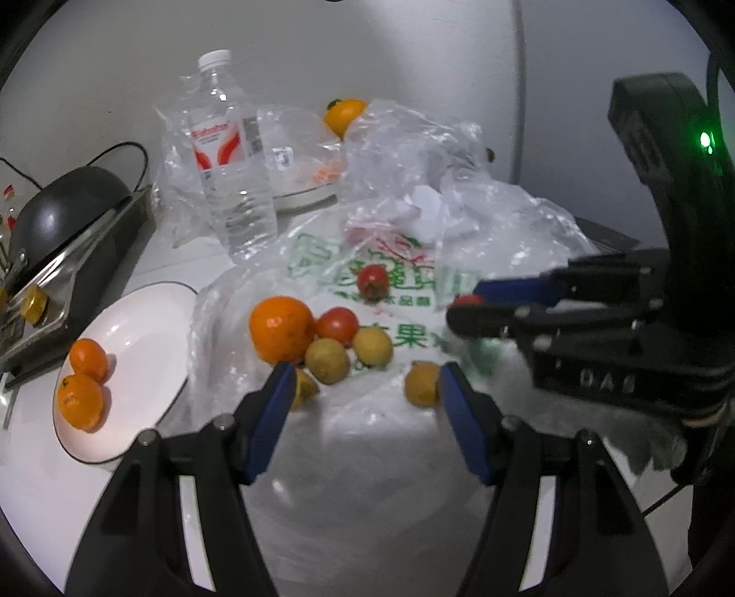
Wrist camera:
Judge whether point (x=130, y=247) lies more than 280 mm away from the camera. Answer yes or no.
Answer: yes
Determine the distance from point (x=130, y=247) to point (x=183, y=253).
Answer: Roughly 185 mm.
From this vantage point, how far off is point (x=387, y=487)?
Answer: I'd estimate 114 mm.
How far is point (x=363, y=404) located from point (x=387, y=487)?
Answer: Estimated: 51 mm.
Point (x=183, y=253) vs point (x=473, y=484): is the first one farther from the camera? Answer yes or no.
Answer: yes
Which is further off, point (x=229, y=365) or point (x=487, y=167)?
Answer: My answer is point (x=487, y=167).
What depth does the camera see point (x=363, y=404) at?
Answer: Close to 153 mm.
